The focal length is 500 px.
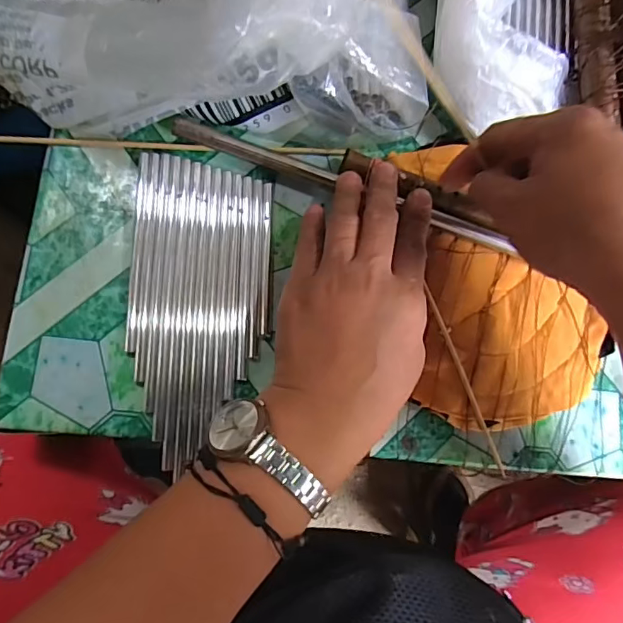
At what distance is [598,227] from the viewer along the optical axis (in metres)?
0.203

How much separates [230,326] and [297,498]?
4.36 inches

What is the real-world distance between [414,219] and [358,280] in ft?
0.242

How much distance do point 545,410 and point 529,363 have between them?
0.030 metres

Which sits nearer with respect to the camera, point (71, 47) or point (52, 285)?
point (71, 47)

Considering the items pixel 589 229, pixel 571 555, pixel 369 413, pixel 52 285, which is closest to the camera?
pixel 589 229

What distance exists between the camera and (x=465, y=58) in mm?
292

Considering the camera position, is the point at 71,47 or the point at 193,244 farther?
the point at 193,244

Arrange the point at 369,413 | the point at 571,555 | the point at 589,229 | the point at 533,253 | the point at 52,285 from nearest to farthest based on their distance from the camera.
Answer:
the point at 589,229 → the point at 533,253 → the point at 369,413 → the point at 52,285 → the point at 571,555

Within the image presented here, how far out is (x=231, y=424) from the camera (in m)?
0.247

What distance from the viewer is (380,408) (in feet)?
0.839

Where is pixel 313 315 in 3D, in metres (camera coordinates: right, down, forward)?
(0.001, 0.002, 0.255)

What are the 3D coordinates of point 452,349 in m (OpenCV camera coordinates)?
(0.086, 0.023, 0.306)

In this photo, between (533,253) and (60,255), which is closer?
(533,253)

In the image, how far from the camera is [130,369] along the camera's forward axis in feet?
0.964

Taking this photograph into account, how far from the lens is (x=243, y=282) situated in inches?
12.03

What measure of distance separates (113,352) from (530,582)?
1.236ft

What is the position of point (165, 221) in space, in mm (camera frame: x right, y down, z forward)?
(-89, -55, 306)

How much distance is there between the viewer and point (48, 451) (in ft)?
1.097

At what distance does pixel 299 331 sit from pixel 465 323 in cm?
11.6

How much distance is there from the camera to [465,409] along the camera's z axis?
303 mm

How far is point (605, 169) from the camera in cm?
20.9

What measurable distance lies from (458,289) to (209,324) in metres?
0.156
